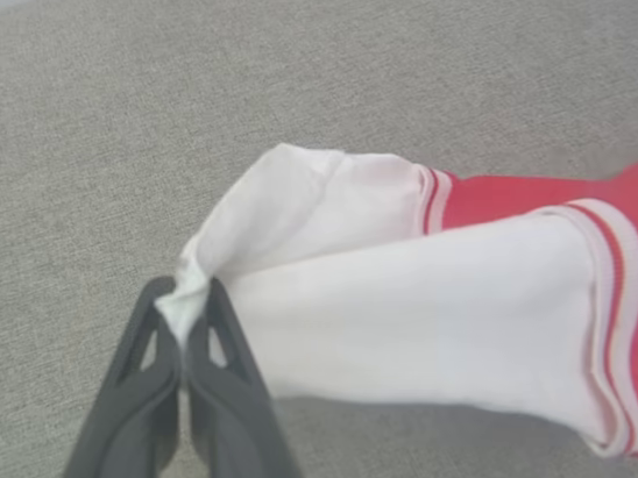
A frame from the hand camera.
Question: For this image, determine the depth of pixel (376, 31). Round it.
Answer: 33 centimetres.

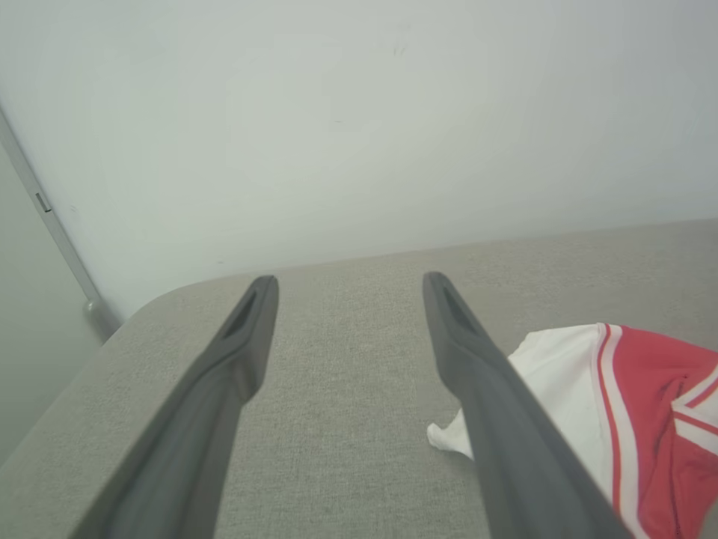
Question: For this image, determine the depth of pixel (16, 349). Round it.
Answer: 57 centimetres.

